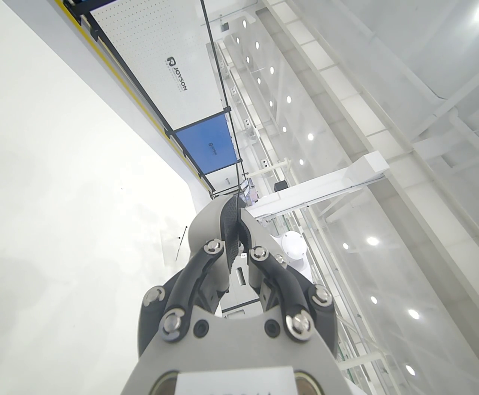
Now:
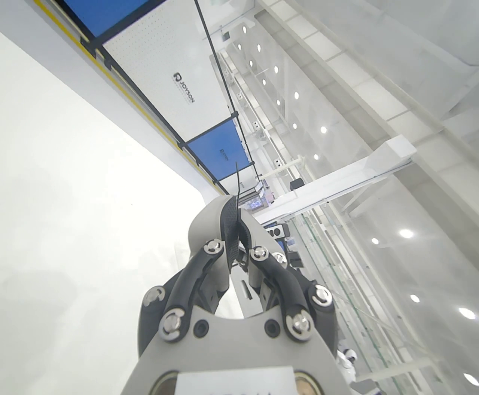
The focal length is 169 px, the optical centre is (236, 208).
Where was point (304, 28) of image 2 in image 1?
[302, 34]
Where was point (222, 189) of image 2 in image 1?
[207, 183]
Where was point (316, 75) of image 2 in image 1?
[309, 82]
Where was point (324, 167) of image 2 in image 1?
[307, 172]
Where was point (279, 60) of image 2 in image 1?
[276, 61]
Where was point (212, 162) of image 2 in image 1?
[199, 154]
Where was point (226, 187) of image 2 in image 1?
[212, 182]
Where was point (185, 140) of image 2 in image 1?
[174, 129]
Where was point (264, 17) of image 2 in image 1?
[265, 15]
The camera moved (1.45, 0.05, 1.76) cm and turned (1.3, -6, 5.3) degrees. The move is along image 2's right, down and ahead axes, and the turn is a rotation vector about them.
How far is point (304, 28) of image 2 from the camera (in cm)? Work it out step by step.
In image 1: (302, 34)
Lens distortion: too large to triangulate
Estimated depth ≈ 338.9 cm
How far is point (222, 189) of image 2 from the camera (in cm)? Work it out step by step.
In image 1: (207, 183)
Lens distortion: small
Corrected for the turn = (207, 183) rotated by (-1.3, 6, -5.3) degrees = (223, 189)
Parallax in x = 223 − 222 = 1 px, too small to triangulate
Estimated depth ≈ 385.3 cm
